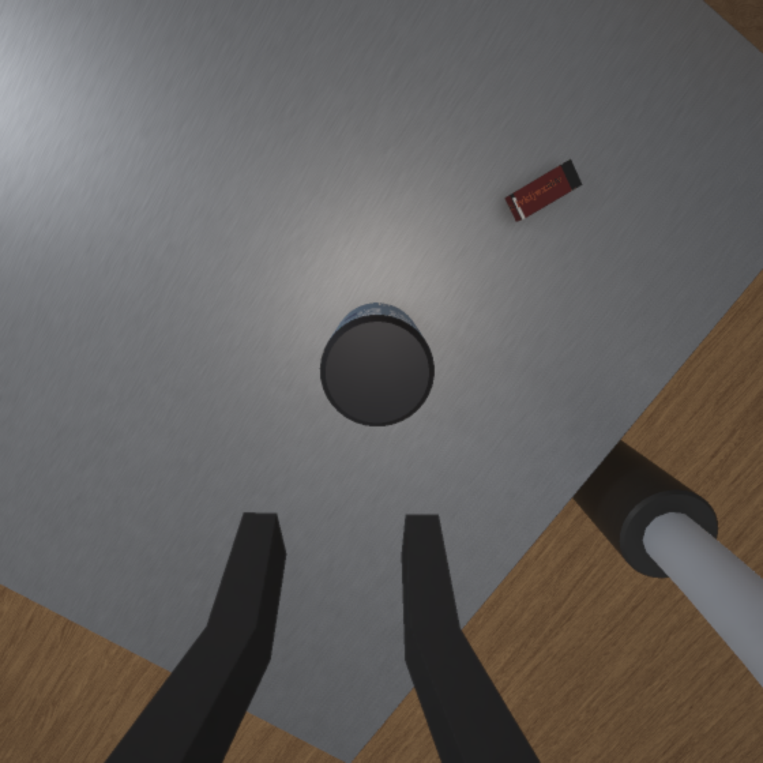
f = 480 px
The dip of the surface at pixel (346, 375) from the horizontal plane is 0°.
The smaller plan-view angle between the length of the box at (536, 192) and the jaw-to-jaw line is 31°.
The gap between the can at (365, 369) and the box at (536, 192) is 4.5 in.
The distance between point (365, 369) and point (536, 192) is 7.8 in.
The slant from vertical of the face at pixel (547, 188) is 90°.
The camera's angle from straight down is 13°.
